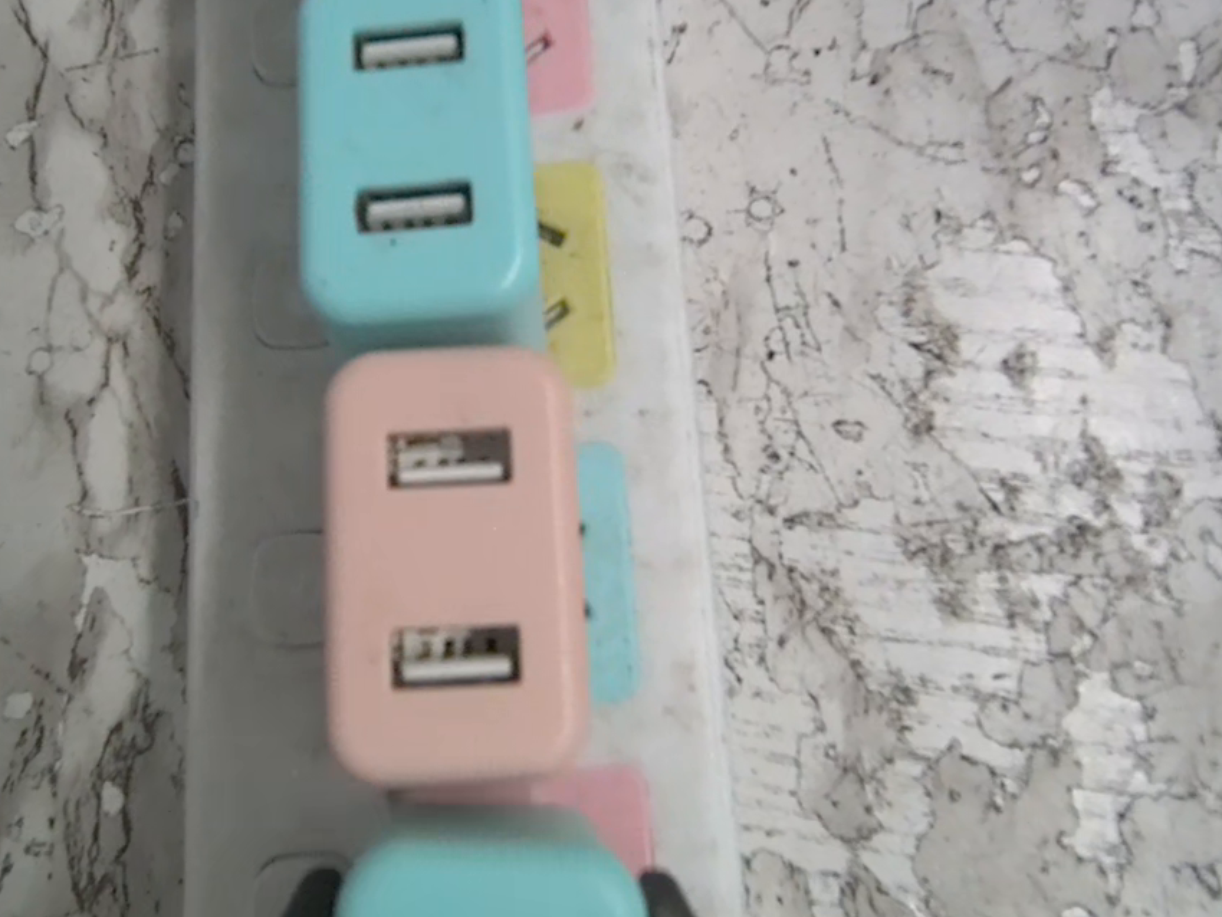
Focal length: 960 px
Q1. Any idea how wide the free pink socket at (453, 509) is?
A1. 2.4cm

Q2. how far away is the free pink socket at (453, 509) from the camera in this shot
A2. 9.3cm

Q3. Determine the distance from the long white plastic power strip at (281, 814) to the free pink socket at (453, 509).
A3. 6.3cm

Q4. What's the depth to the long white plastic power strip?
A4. 13.1cm

